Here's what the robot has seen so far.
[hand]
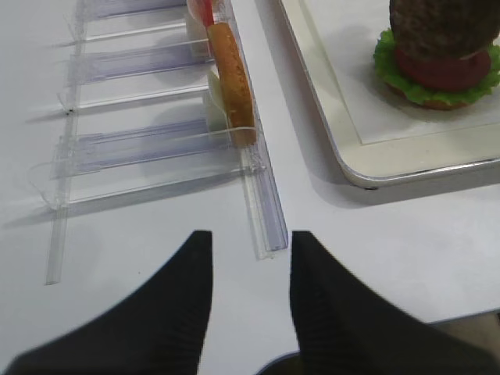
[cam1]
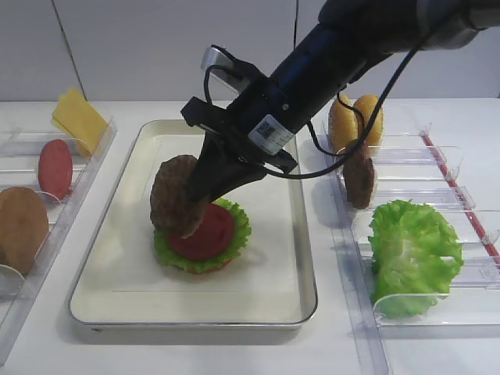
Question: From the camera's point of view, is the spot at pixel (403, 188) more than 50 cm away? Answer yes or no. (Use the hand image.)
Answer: no

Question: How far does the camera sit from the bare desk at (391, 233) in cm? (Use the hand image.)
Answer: approximately 30.4 cm

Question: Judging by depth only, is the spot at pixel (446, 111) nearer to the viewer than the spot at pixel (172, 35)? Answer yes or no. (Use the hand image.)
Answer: yes

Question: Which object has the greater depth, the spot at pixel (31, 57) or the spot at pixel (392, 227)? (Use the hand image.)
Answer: the spot at pixel (31, 57)

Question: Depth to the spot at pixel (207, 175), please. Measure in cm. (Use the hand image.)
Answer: approximately 33.7 cm

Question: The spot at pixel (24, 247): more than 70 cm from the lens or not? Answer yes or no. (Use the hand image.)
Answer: no

